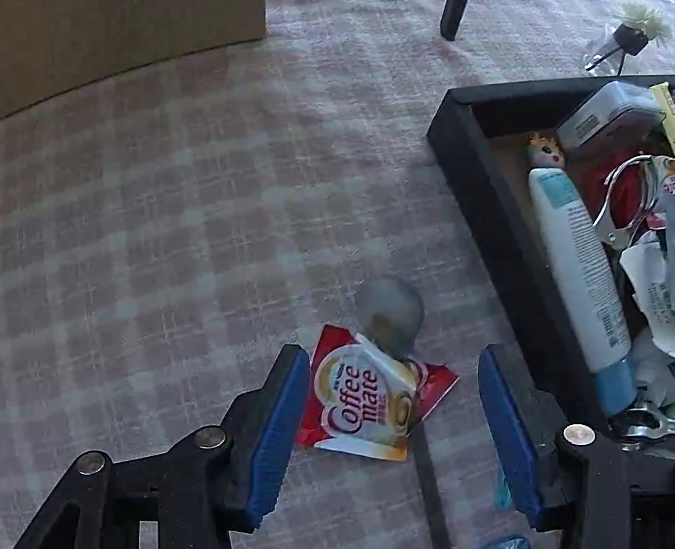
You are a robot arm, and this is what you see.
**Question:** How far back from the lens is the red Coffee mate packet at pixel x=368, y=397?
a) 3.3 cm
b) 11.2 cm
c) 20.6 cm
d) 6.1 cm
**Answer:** c) 20.6 cm

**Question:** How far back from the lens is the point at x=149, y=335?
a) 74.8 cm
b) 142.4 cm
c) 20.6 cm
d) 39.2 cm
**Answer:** c) 20.6 cm

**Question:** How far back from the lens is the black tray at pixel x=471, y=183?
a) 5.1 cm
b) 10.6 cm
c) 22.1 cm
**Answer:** c) 22.1 cm

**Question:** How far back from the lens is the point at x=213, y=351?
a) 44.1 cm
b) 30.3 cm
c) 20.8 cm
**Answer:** c) 20.8 cm

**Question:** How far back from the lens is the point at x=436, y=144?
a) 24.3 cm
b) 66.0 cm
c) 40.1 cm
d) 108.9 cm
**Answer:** a) 24.3 cm

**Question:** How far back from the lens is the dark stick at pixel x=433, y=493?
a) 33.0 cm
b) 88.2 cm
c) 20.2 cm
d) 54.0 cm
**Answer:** c) 20.2 cm

